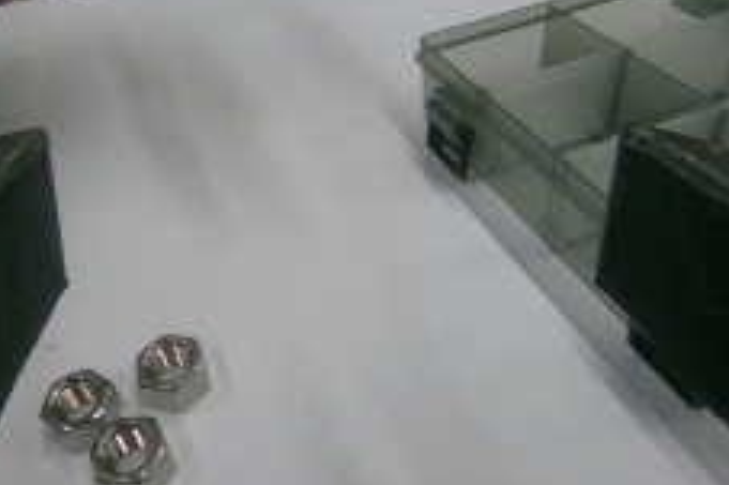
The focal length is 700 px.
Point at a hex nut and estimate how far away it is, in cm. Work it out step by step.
Location: (130, 454)
Endpoints: (91, 460), (175, 460)
Size in the image = 175 − 91 = 84 px
Actual size ≈ 2.3 cm
Distance = focal length × actual size ÷ size in the image = 700 × 2.3 ÷ 84 = 19.2 cm
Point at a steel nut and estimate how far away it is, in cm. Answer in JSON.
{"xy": [81, 406], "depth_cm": 22.0}
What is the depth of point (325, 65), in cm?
37.4
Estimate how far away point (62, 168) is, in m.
0.330
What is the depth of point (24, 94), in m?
0.394
